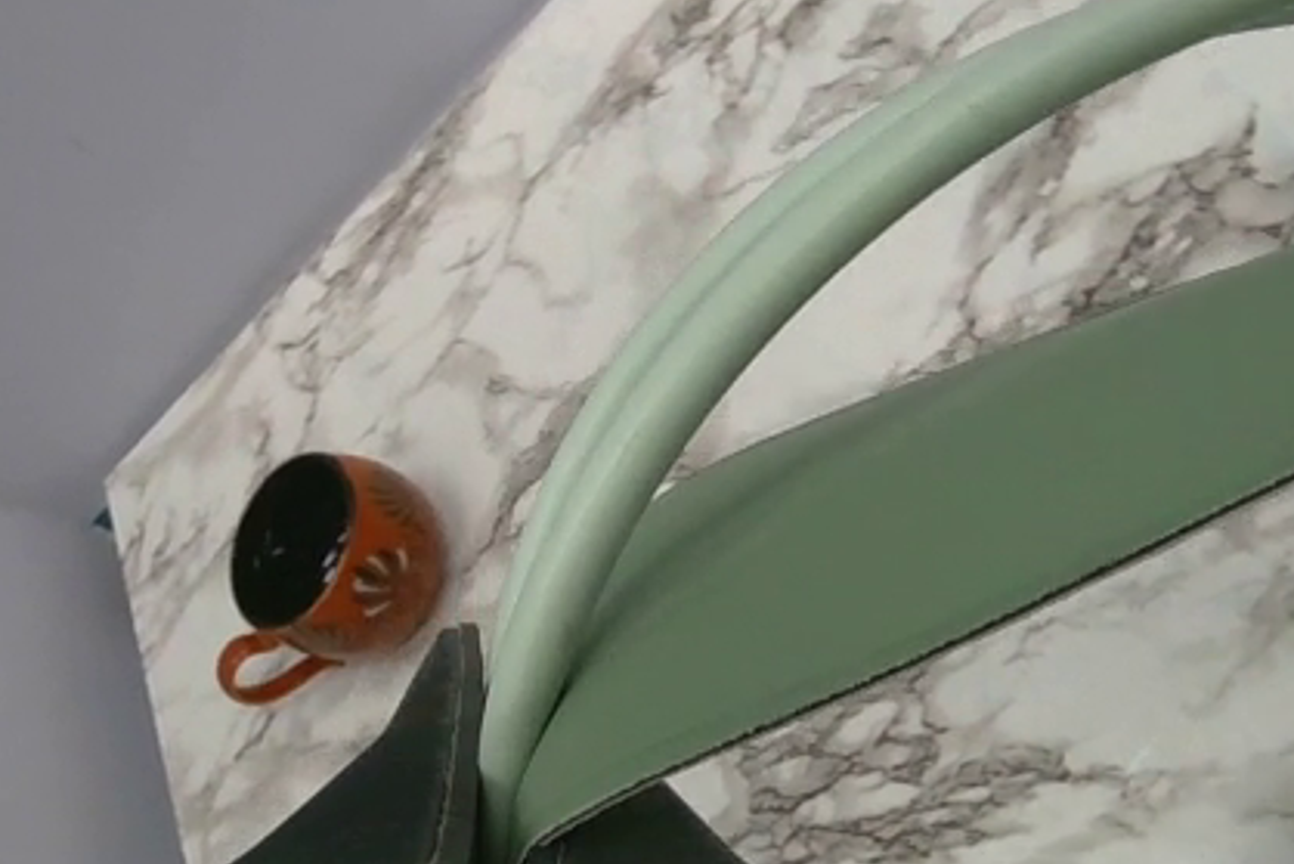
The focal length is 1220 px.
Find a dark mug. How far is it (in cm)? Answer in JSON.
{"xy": [320, 599], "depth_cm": 45.3}
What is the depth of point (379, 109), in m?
0.582
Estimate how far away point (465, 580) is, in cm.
49.6
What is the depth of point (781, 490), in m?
0.110
